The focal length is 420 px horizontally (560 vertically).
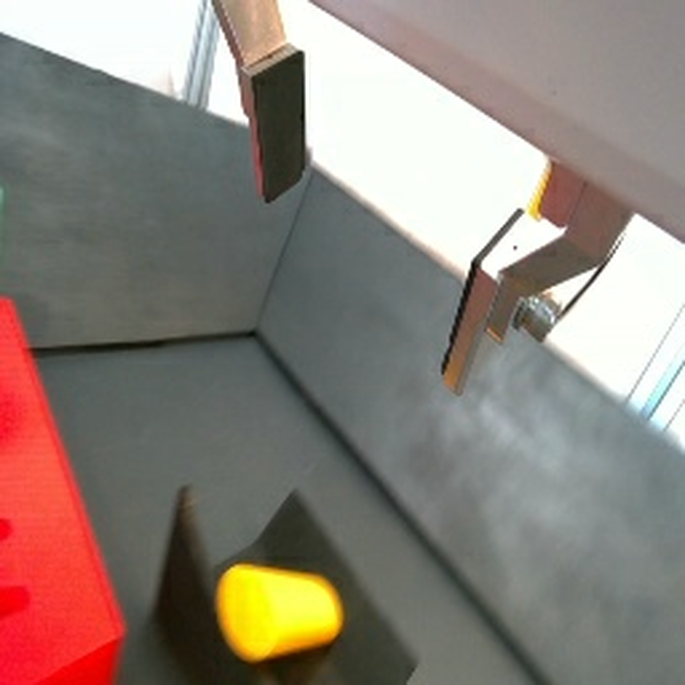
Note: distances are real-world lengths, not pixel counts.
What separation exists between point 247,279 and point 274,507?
0.243m

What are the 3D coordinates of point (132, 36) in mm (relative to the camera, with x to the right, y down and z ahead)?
(-426, -490, 874)

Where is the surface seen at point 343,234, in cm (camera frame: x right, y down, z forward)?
(1.2, -11.1, 55.5)

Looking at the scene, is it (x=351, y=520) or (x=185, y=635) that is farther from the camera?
(x=351, y=520)

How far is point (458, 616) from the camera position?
34.2 cm

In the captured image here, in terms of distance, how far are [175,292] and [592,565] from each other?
435 mm

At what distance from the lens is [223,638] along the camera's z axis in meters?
0.199

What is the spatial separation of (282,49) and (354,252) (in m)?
0.401

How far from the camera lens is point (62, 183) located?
37.4 cm

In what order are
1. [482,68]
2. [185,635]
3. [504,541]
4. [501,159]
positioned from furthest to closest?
[501,159] > [504,541] > [185,635] > [482,68]

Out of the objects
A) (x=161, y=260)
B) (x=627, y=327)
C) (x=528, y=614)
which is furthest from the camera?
(x=627, y=327)

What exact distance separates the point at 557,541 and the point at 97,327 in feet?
1.423

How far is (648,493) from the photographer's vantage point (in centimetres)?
36.0

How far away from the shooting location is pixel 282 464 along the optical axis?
0.385 meters

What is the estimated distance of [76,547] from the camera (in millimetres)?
201

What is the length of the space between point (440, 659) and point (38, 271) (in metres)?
0.399

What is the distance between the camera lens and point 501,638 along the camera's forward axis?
1.127ft

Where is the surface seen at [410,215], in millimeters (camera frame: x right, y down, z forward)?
(112, -143, 612)

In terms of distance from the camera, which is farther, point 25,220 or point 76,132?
point 76,132

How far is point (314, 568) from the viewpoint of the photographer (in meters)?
0.285

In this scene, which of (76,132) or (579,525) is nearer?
(579,525)

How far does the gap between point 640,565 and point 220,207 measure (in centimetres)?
49.0

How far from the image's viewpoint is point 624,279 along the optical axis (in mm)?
469
